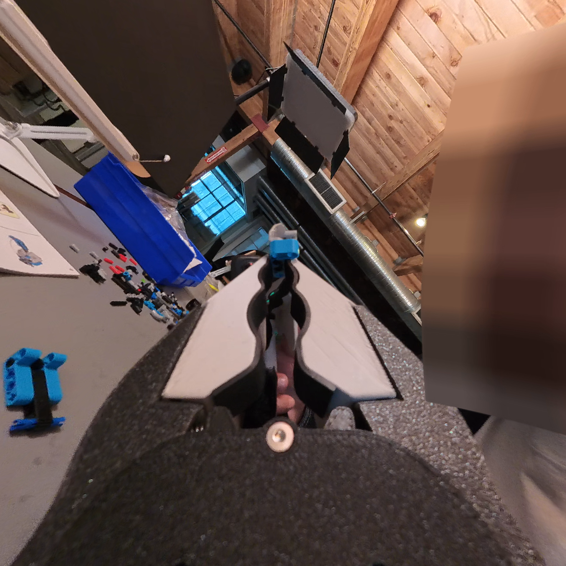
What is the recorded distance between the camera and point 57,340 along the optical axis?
188mm

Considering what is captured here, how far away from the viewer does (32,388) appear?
13.9cm

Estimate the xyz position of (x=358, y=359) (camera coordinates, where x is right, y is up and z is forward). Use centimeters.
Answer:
(2.3, -2.4, 7.4)

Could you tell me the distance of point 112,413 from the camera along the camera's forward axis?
0.194ft

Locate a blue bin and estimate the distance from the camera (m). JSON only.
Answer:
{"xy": [138, 220], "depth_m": 0.493}

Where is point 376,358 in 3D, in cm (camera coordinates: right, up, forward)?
(2.9, -2.3, 7.4)

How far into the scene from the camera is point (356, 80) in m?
2.792

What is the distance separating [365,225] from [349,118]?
4117 millimetres

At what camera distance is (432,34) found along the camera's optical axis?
2.083 metres

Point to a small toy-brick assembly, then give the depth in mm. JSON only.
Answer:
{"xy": [283, 247], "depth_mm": 123}

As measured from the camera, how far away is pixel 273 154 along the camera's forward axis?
396.1cm

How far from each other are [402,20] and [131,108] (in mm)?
3118

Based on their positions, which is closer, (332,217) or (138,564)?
(138,564)

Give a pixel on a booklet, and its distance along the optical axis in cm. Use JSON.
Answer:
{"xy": [21, 245], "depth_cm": 22.7}

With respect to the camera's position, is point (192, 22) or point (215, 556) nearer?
point (215, 556)

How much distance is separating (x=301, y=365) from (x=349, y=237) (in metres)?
4.002

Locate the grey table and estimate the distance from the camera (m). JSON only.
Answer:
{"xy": [76, 321], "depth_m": 0.220}

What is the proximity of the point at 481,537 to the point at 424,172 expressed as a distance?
371.4 centimetres

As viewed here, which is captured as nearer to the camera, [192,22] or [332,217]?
[192,22]

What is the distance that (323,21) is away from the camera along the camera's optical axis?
2.753 meters

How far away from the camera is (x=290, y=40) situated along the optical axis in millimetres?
3266
